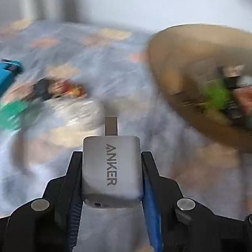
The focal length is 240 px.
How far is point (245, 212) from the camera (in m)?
0.18
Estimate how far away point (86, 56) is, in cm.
42.3
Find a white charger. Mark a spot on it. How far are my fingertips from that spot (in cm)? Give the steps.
Where the fingertips would meet: pixel (110, 163), depth: about 12.9 cm
White charger: pixel (111, 172), depth: about 9.8 cm
Ahead = object depth - fingertip depth = 9.8 - 12.9 = -3.1 cm
Right of the fingertips: about 0.0 cm
Down from the fingertips: about -0.4 cm
Total distance = sqrt(ahead^2 + right^2 + down^2) = sqrt((-3.1)^2 + 0.0^2 + (-0.4)^2) = 3.1 cm
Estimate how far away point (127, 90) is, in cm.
34.2
